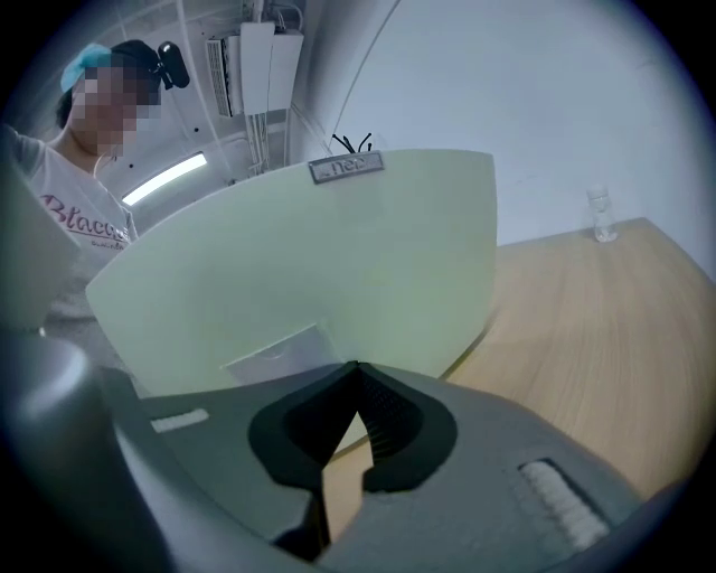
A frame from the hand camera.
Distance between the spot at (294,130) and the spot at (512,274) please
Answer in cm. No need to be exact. Around 282 centimetres.
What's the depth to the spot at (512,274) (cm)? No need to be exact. Around 36 centimetres.
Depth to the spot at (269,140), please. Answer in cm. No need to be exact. Around 188 centimetres.
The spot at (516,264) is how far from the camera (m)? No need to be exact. Around 0.39 metres.
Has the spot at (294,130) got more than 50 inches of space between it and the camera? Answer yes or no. Yes.
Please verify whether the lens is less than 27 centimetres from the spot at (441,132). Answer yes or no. No.
